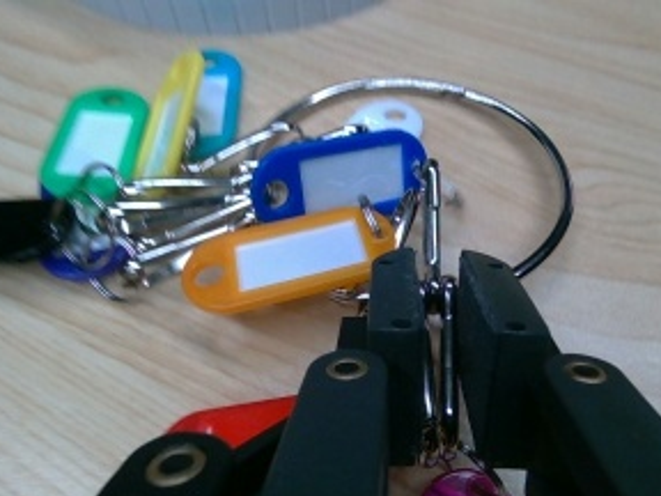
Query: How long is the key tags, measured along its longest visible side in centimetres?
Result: 5.0
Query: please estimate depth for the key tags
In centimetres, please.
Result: 12.4
